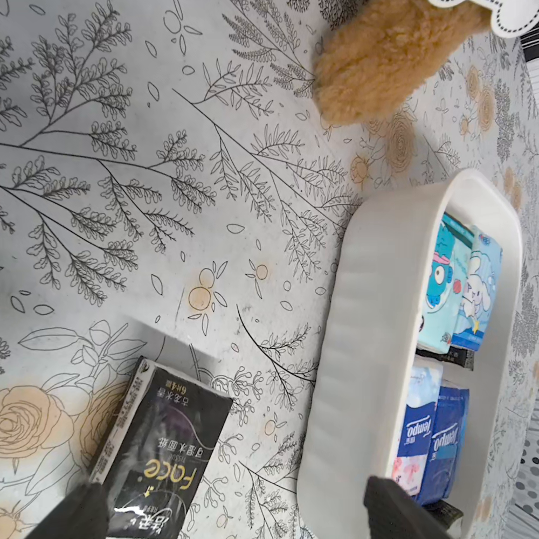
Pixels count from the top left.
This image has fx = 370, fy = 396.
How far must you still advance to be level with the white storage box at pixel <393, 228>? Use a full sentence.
Ignoring sideways offset, the white storage box at pixel <393, 228> is ahead of the fingertips along the approach axis by 13.9 centimetres.
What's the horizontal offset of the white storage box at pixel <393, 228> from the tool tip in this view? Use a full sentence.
The left/right gap between the gripper fingers and the white storage box at pixel <393, 228> measures 9.4 centimetres to the right.
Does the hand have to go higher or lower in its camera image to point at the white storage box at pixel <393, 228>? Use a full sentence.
To point straight at the white storage box at pixel <393, 228>, the robot's hand shifts in its camera picture up.
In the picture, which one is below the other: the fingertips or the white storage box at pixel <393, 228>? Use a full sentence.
In the picture, the fingertips are below the white storage box at pixel <393, 228>.
